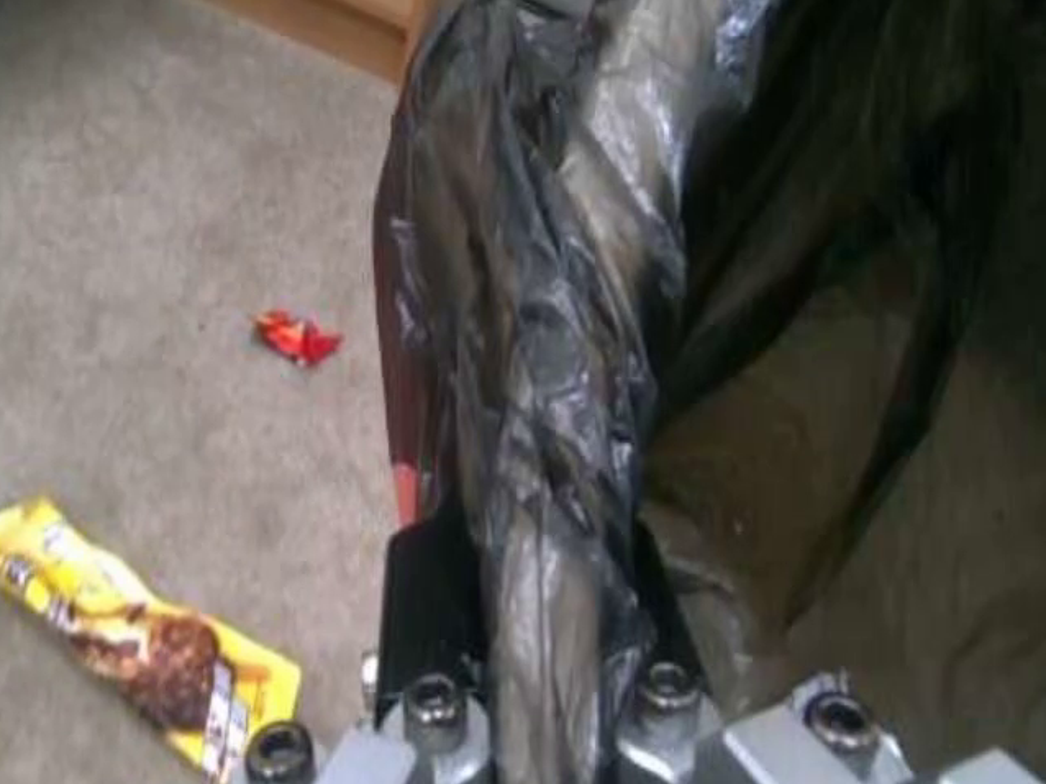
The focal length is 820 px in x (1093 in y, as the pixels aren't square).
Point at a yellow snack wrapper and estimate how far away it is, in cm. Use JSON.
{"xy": [138, 640], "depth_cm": 49.0}
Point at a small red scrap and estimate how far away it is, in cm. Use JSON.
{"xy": [297, 338], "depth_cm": 68.7}
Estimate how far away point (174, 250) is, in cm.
70.5
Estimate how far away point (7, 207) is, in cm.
66.9
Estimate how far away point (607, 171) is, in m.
0.129
